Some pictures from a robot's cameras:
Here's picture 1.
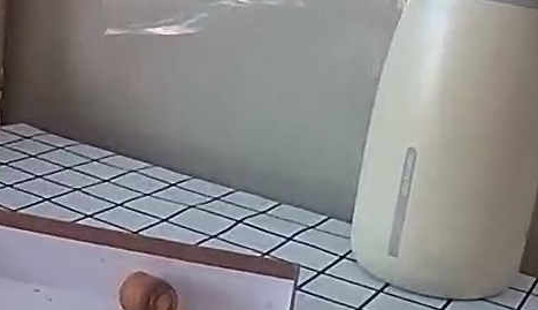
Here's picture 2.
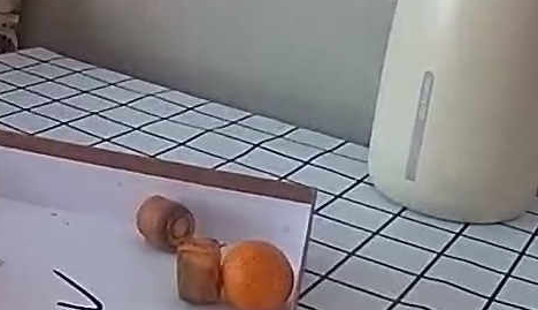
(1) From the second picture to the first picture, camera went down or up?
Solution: Up
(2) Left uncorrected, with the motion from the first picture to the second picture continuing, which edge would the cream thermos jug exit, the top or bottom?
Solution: Top
